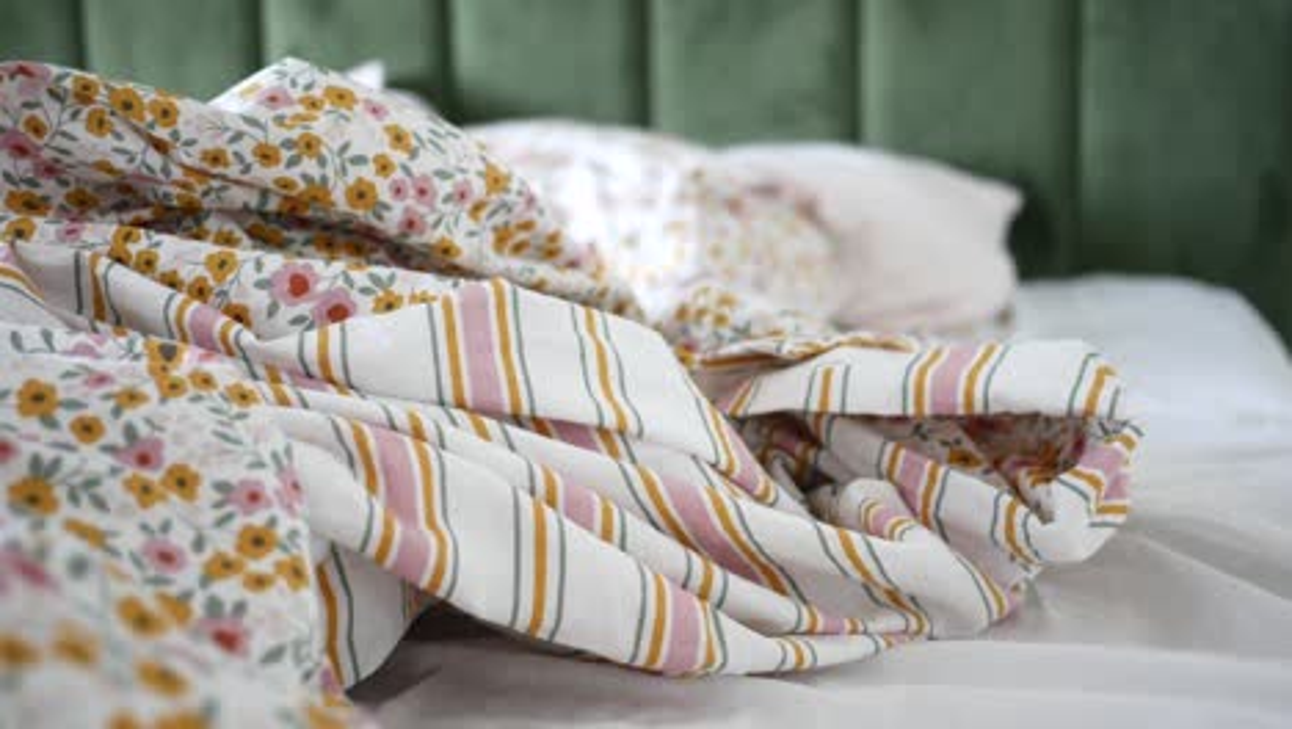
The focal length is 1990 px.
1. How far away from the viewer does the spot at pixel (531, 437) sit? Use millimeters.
1477 mm, roughly.
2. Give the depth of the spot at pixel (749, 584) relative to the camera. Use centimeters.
Looks like 146.9 cm.
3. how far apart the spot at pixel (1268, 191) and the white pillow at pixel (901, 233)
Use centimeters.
It's about 66.8 cm.
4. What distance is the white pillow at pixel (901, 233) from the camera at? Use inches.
Looks like 103.3 in.
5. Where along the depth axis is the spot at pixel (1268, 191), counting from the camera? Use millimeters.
About 2939 mm from the camera.
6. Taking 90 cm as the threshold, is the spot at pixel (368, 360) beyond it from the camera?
Yes.
